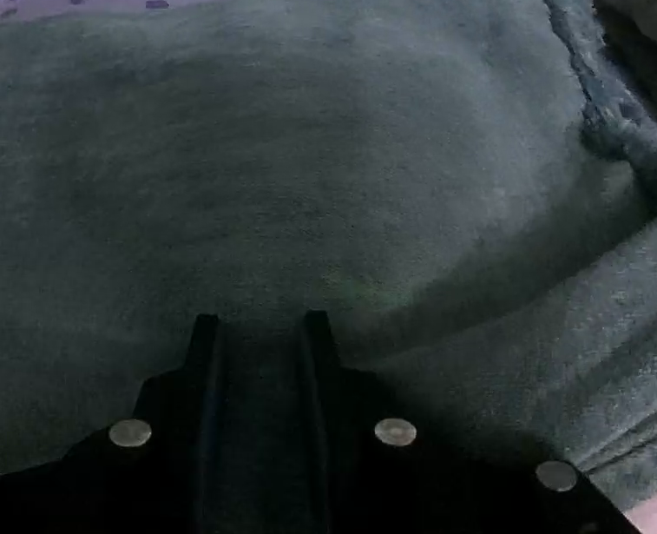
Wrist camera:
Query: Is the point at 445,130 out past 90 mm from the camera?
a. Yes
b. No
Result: a
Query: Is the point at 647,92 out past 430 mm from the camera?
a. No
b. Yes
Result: a
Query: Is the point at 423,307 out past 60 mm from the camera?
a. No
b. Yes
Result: b
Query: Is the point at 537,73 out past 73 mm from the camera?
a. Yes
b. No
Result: a
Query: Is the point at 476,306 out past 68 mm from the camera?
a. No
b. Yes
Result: b
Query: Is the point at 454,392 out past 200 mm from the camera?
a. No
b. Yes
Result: a
